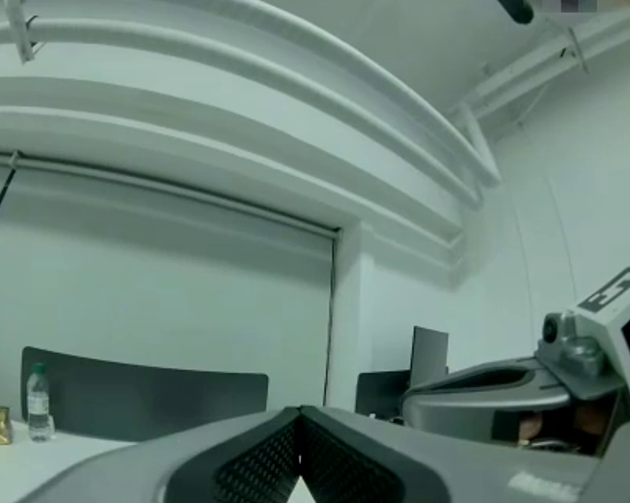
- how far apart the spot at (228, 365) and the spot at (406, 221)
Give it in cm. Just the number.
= 143.5
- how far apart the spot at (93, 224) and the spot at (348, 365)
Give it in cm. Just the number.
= 135.6
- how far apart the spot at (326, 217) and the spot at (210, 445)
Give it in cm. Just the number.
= 131.2
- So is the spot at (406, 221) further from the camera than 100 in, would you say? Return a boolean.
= False
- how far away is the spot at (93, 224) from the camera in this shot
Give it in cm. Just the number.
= 80.7
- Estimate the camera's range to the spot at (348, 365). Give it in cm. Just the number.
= 106.0
